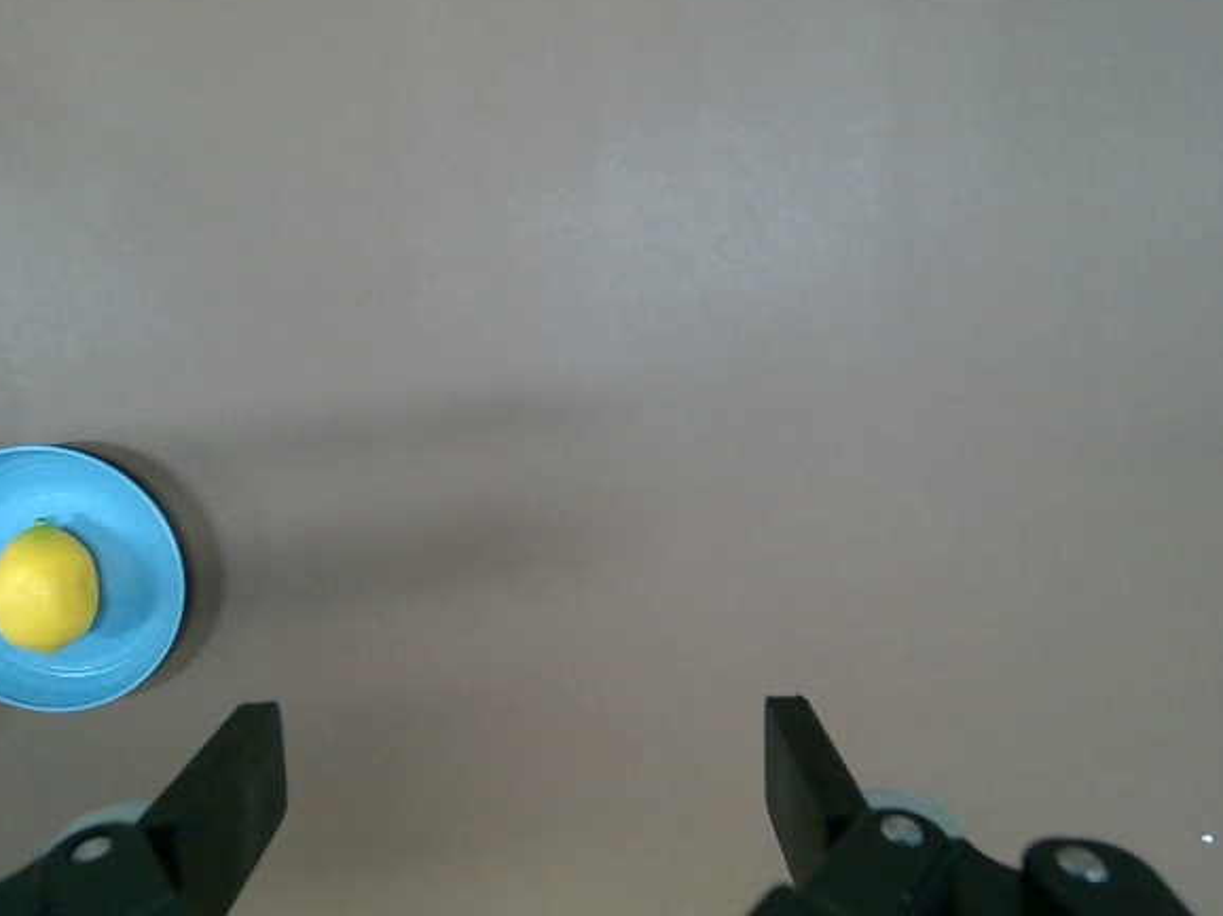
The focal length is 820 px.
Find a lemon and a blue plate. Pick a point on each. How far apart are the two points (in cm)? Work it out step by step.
Lemon: at (43, 589), depth ≈ 54.6 cm
Blue plate: at (136, 536), depth ≈ 59.2 cm
Difference across the image ≈ 4.8 cm
Depth difference = 59.2 - 54.6 = 4.6 cm
Total distance = sqrt(difference across the image^2 + depth difference^2) = sqrt(4.8^2 + 4.6^2) = 6.6 cm
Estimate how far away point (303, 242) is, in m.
0.576
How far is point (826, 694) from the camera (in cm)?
61.7
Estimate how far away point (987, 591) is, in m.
0.607
